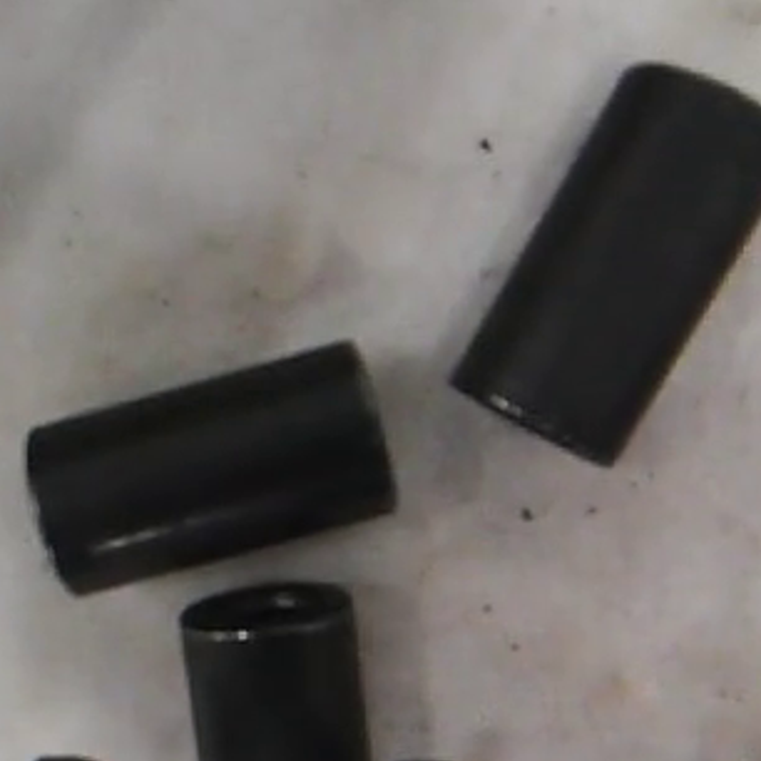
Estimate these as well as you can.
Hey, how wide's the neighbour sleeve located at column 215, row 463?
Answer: 1.8 cm.
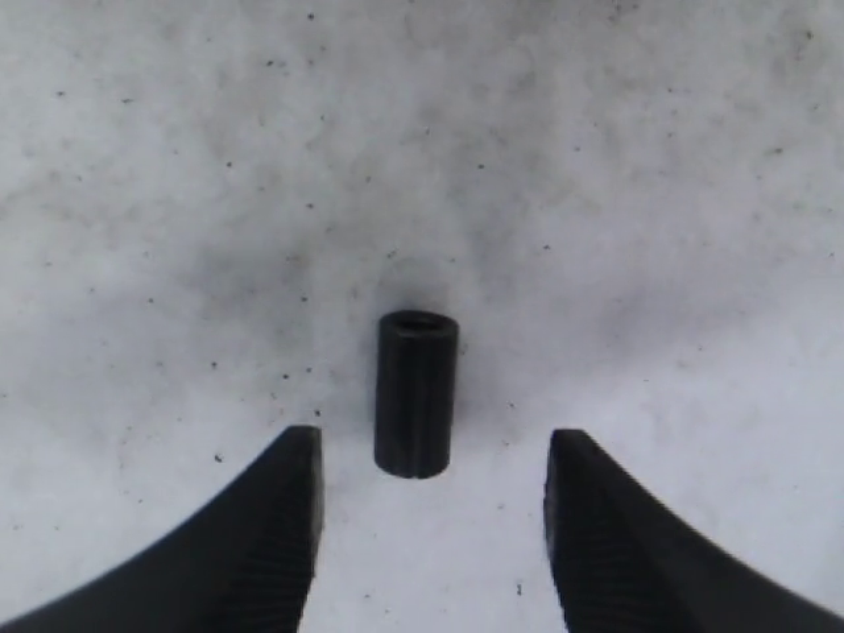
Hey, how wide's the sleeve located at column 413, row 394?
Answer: 1.8 cm.
